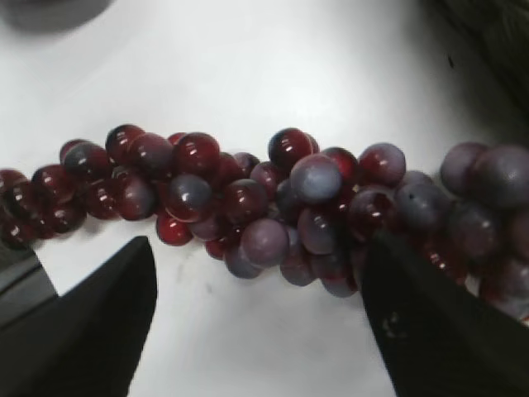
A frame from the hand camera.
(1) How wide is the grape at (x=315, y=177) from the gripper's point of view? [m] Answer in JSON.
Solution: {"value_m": 0.016}
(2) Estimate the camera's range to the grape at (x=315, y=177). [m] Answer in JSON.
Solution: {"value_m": 0.129}
